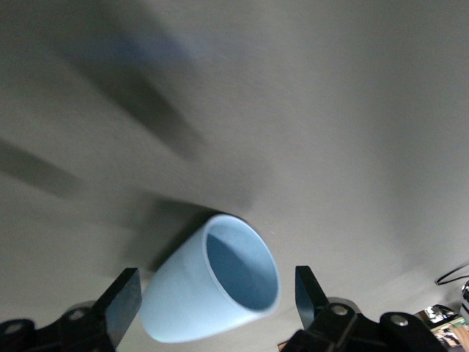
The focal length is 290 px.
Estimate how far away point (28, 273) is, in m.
0.213
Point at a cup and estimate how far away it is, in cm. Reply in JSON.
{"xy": [217, 284], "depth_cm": 17.8}
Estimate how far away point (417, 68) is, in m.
0.180
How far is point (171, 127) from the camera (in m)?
0.159
